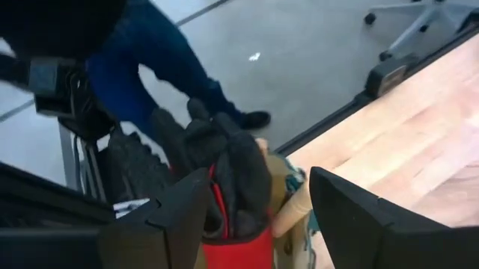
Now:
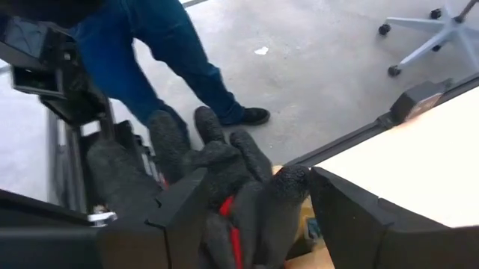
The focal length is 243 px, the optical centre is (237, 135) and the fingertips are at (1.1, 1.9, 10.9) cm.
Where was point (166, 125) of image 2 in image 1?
[164, 117]
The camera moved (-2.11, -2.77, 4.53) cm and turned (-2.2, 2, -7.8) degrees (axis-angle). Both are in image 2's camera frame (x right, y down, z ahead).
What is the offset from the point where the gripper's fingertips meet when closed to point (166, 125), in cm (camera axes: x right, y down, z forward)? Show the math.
Same point in image 1: (164, 117)
Lens distortion: small
Without the rotation = (164, 117) rotated by (2.2, -2, 7.8) degrees = (158, 97)
Shift in y = 97 − 125 = -28 px
Pixels from centre = 97 − 135 = -38 px
Depth = (focal length × move down − pixels from centre × move ahead) / shift = (243 × (-2.77) − (-38) × 4.53) / (-28) = (-673.11 − (-172.14)) / (-28) = -500.97 / (-28) = 17.9 cm
Right of the camera = (x − centre x) × depth / focal length = (166 − 237) × 17.9 / 243 = -5.2 cm
Down from the camera = (y − centre y) × depth / focal length = (125 − 135) × 17.9 / 243 = -0.7 cm
From the fingertips = (right, down, depth) − fingertips = (-5.2, -0.7, 17.9) − (1.1, 1.9, 10.9) = (-6.3, -2.6, 7.0) cm
Between the fingers? no
